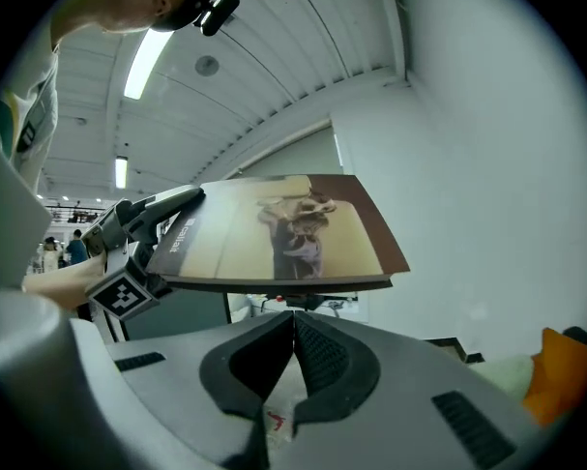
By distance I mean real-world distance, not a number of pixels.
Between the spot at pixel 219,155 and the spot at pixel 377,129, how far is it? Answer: Approximately 2.65 m.
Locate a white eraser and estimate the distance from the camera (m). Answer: I don't see a white eraser.
